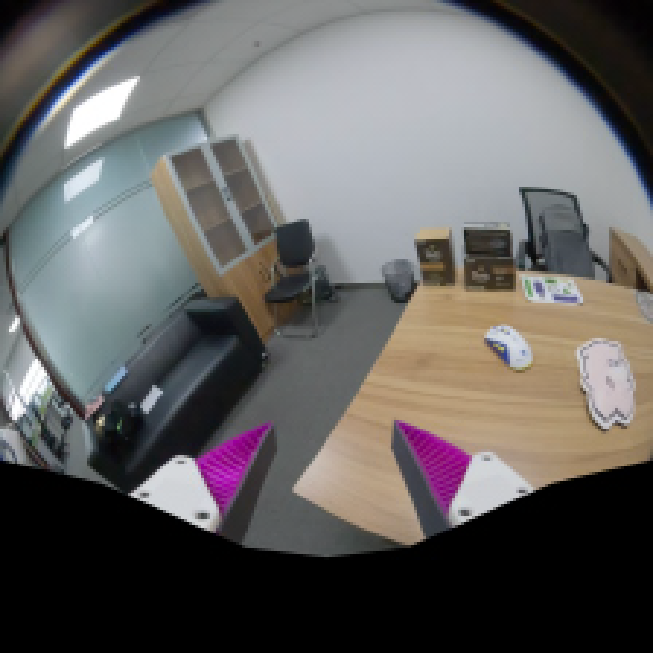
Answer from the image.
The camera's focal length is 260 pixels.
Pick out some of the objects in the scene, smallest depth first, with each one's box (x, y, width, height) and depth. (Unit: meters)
white computer mouse: [484, 324, 49, 46], 0.389 m
brown cardboard box: [464, 254, 52, 38], 0.570 m
brown cardboard box: [414, 227, 41, 59], 0.634 m
black leather sofa: [82, 297, 186, 196], 1.592 m
wooden cabinet: [152, 137, 125, 201], 1.773 m
gray trash bin: [382, 259, 32, 44], 1.828 m
black chair: [265, 219, 53, 119], 2.488 m

